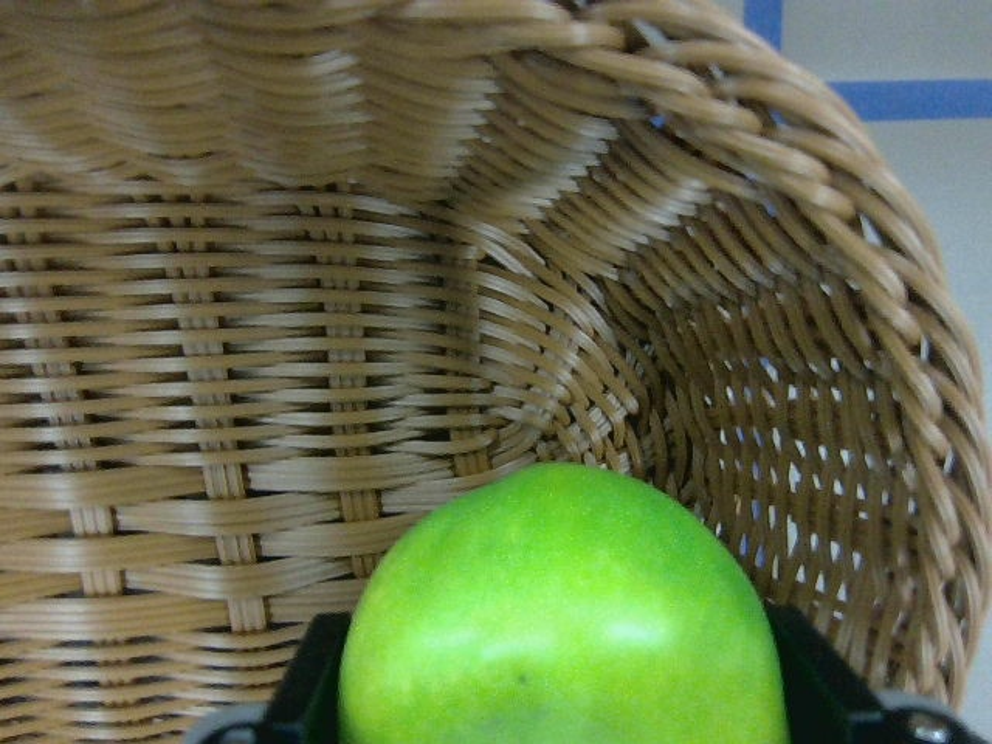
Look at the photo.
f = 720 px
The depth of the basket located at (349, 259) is seventeen centimetres.
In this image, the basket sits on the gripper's left.
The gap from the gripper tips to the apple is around five centimetres.
